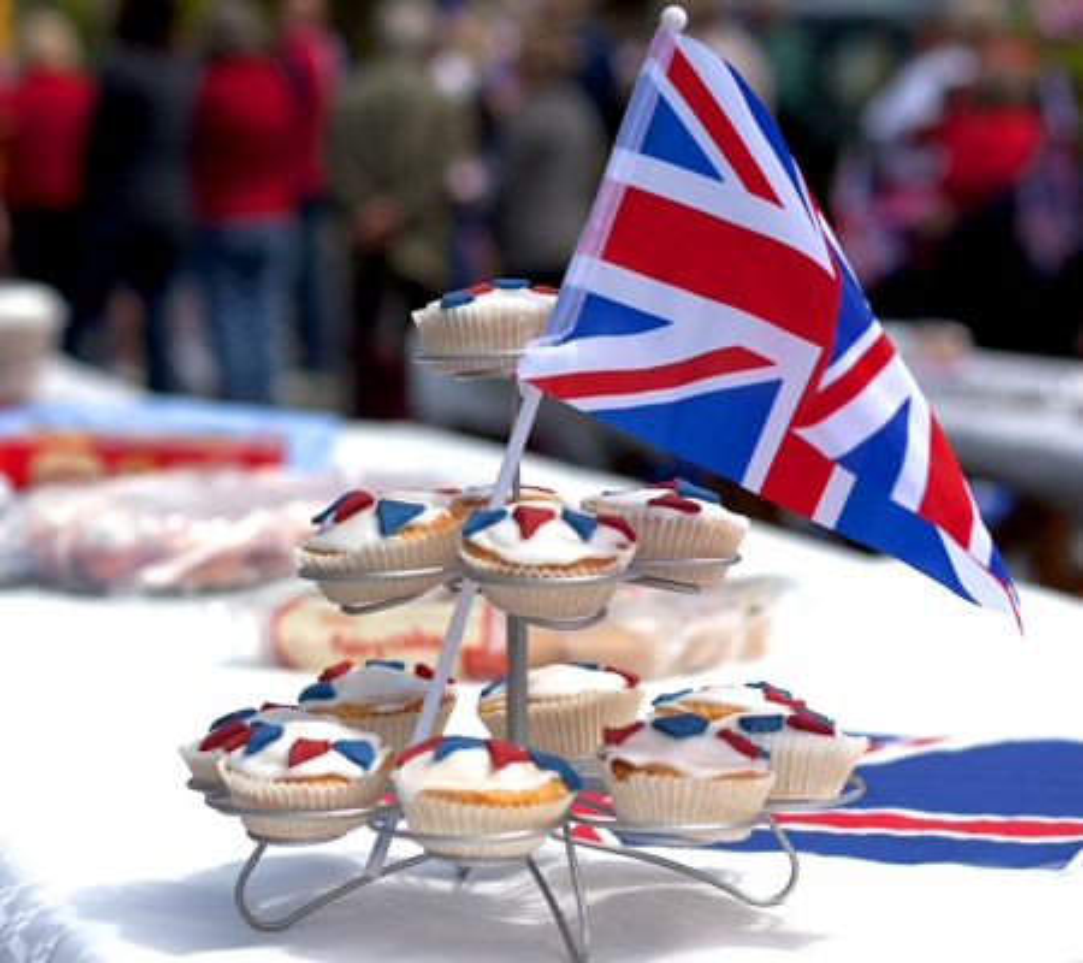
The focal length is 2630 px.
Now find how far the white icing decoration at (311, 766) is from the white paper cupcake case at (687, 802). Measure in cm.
14.6
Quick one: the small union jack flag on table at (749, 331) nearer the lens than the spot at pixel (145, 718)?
Yes
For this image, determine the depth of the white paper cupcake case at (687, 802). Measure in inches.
40.1
